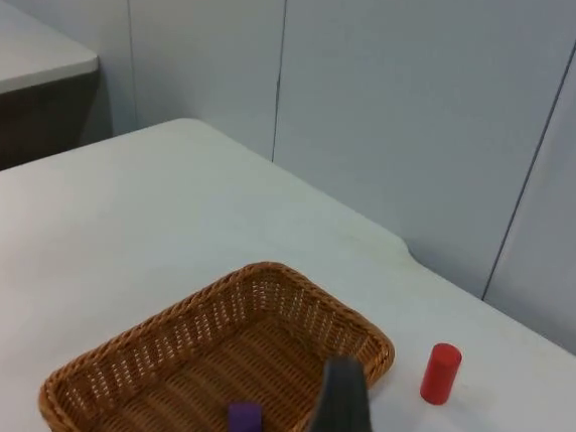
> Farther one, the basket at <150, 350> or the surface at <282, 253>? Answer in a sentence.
Ranking the basket at <150, 350> and the surface at <282, 253> by depth, the farther comes out as the surface at <282, 253>.
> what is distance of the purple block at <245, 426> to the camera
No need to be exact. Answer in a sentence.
From where the picture was taken, the purple block at <245, 426> is about 548 mm away.
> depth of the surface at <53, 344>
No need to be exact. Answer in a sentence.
The camera sees the surface at <53, 344> at a depth of 648 mm.
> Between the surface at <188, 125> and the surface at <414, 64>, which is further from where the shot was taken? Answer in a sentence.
Of the surface at <414, 64> and the surface at <188, 125>, the one farther from the camera is the surface at <188, 125>.
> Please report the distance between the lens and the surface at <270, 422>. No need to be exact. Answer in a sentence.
Seen from the camera, the surface at <270, 422> lies at a depth of 584 mm.
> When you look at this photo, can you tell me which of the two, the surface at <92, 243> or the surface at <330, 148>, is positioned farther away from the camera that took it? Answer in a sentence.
Looking at the surface at <92, 243> and the surface at <330, 148>, the one further back is the surface at <330, 148>.
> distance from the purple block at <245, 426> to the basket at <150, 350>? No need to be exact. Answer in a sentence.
The direct distance between the purple block at <245, 426> and the basket at <150, 350> works out to 126 mm.
